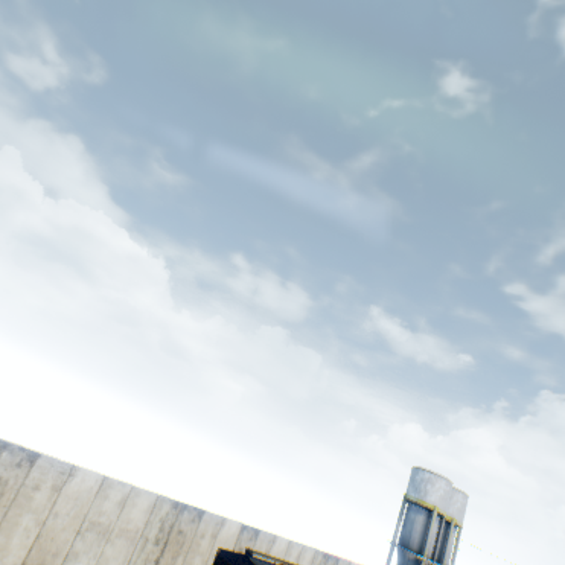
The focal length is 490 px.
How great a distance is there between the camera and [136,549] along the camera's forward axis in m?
16.3

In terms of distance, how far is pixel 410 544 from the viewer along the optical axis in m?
51.7

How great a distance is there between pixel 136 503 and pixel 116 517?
0.73 m

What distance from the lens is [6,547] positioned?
1302 centimetres

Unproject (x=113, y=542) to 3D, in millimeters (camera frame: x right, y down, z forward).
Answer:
(-5362, 8021, 15606)

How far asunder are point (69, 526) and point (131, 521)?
2.23 metres

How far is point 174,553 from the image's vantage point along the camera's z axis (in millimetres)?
17601

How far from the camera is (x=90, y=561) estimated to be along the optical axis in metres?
15.0

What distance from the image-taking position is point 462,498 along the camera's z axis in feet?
188

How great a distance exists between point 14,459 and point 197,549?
8401 millimetres

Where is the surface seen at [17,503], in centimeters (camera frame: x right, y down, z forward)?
(-715, 585, 1310)

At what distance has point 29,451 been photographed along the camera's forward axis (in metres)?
13.2

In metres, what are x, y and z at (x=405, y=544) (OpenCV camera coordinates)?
(11.73, 25.59, 51.94)

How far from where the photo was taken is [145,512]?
16.5 meters

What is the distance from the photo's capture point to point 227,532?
19636mm

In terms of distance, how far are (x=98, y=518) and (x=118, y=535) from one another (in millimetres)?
1068

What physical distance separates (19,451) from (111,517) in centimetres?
407
